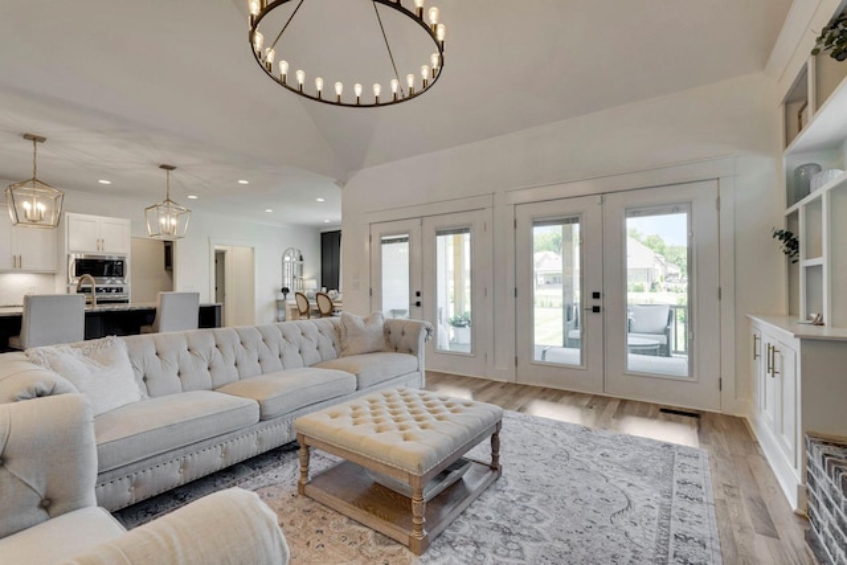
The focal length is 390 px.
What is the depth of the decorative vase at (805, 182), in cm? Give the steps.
Edges: (814, 163), (794, 202)
Actual size: about 34.4 cm
Size in pixels = sqrt((814 - 794)^2 + (202 - 163)^2) = 44 px
Depth = focal length * actual size / size in pixels = 390 * 34.4 / 44 = 304.9 cm
